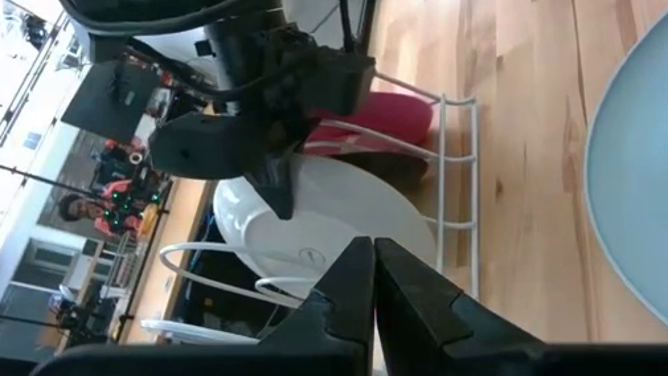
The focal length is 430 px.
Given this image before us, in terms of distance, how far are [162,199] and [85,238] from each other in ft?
3.774

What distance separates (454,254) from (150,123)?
9.726ft

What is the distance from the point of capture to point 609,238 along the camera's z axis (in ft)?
0.902

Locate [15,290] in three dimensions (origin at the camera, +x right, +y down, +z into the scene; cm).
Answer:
(-251.8, 80.9, 336.8)

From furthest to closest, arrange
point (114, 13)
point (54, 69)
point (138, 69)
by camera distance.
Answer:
point (54, 69) > point (138, 69) > point (114, 13)

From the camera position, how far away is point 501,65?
1.450ft

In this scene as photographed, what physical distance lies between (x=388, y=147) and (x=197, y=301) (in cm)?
204.8

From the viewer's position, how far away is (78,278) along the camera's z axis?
290.5 centimetres

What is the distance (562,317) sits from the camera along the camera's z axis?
0.989ft

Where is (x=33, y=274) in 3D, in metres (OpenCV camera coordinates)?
(-2.426, 0.699, 3.445)

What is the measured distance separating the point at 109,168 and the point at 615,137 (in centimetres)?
360.9

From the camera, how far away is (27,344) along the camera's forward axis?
117.33 inches

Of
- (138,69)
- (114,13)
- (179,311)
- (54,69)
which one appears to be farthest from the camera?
(54,69)

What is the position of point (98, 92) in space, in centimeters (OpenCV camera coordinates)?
(-147.5, -60.2, 266.1)

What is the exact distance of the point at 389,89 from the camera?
63.3cm

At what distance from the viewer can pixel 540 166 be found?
1.181 ft

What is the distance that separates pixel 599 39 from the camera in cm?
35.0

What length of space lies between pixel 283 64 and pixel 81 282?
3.125m

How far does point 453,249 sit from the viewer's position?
412 mm

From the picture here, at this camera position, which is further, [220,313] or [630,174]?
[220,313]

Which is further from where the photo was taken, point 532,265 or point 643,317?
point 532,265

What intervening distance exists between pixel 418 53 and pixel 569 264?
0.379 meters

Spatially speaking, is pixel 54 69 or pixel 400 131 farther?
pixel 54 69
